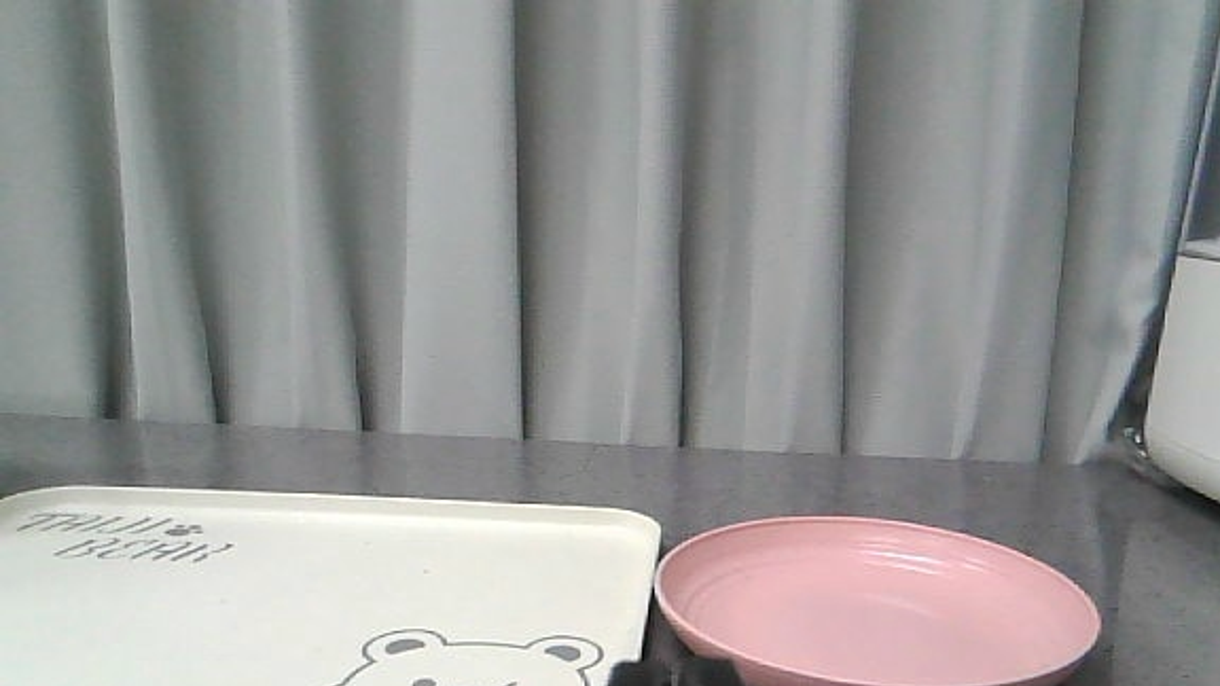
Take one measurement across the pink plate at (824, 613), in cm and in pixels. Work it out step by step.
Actual size ≈ 18.9 cm
Edges: (658, 597), (1094, 640)
Size in pixels = √((1094 - 658)² + (640 - 597)²) = 438 px
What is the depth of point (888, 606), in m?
0.520
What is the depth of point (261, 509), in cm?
63.7
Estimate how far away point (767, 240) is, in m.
0.810
